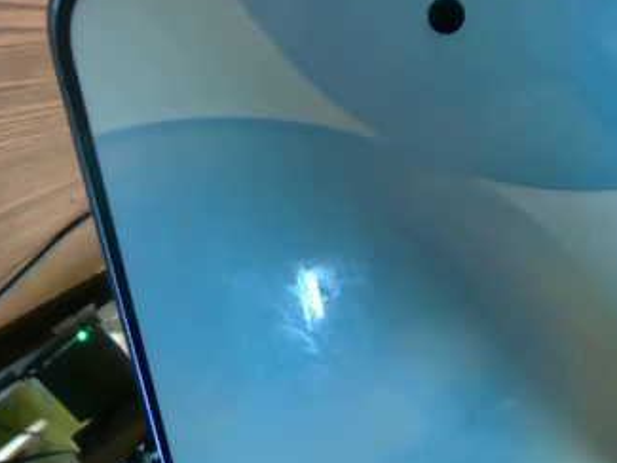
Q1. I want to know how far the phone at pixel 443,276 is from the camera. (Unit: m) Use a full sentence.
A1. The distance from the camera to the phone at pixel 443,276 is 0.069 m.

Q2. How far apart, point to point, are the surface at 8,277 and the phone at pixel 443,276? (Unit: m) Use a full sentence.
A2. The vector from the surface at 8,277 to the phone at pixel 443,276 has a length of 0.395 m.

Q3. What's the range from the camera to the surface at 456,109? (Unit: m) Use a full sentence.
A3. The camera sees the surface at 456,109 at a depth of 0.060 m.

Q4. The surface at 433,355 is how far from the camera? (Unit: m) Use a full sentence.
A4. Seen from the camera, the surface at 433,355 lies at a depth of 0.074 m.

